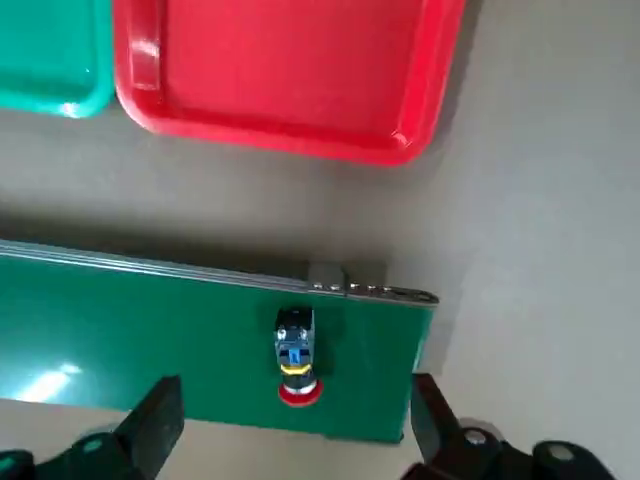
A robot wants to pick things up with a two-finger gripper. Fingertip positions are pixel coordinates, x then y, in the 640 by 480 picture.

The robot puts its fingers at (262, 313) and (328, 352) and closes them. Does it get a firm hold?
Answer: Yes

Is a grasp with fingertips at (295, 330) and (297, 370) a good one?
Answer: No

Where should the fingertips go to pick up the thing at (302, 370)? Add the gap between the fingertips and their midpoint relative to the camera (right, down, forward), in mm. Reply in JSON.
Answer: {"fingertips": [[268, 352], [325, 352]], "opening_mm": 49, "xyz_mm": [-21, 96, 334]}

